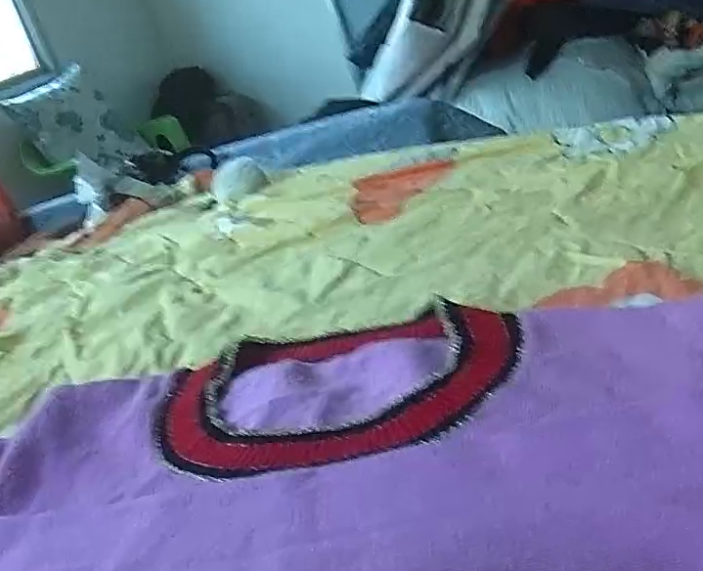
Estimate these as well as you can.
Q: Out of the spot at pixel [374, 4] and the spot at pixel [504, 124], which is closer in?
A: I'd say the spot at pixel [504, 124].
Q: Out of the spot at pixel [518, 217] and the spot at pixel [158, 62], which is closer in?
A: I'd say the spot at pixel [518, 217].
Q: Out of the spot at pixel [687, 339] and the spot at pixel [667, 28], which is closer in?
A: I'd say the spot at pixel [687, 339].
Q: Please report the distance between the lens and the spot at pixel [493, 394].
A: Around 0.27 metres.
Q: Estimate the distance that separates the spot at pixel [518, 217] and the spot at pixel [493, 394].
A: 0.22 metres
Q: Give me the direct distance from the spot at pixel [158, 62] to the spot at pixel [374, 4].
A: About 1.07 metres apart.
Q: Tell me the distance between the spot at pixel [667, 28] and the spot at pixel [504, 124].
A: My estimate is 0.52 metres.
